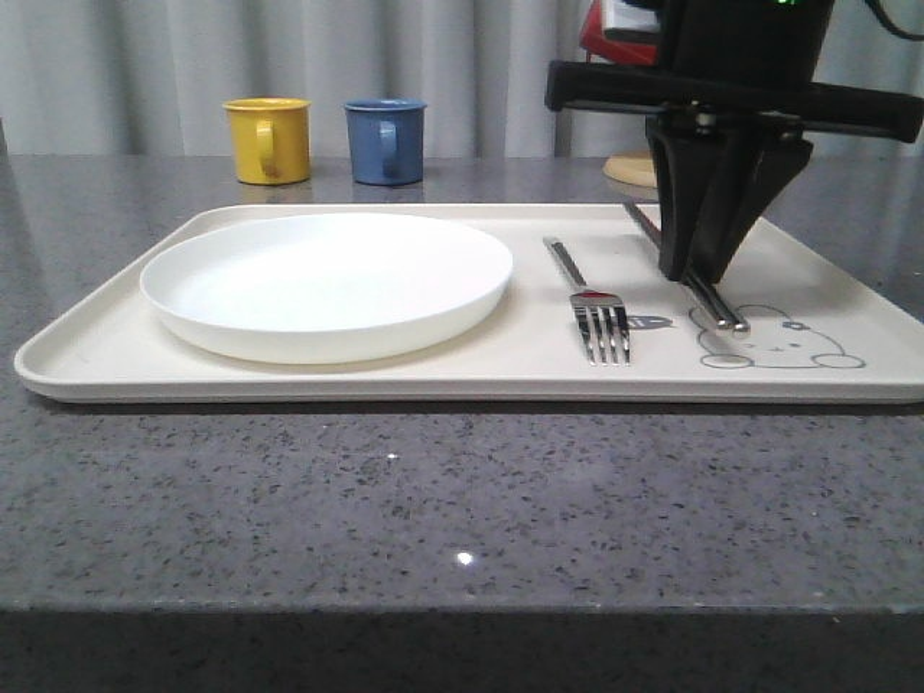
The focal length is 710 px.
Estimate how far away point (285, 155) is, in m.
0.63
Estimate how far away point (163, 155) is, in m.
0.84
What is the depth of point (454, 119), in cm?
75.5
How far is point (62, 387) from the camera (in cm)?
26.2
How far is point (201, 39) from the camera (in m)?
0.72
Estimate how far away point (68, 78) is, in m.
0.74
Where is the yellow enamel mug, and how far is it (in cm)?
(270, 136), 60.6 cm
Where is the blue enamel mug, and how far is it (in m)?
(387, 136), 0.600 m
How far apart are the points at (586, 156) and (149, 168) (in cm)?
51.4
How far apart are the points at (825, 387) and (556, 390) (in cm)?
9.9
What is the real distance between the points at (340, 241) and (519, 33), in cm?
40.1
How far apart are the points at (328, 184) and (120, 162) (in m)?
0.23
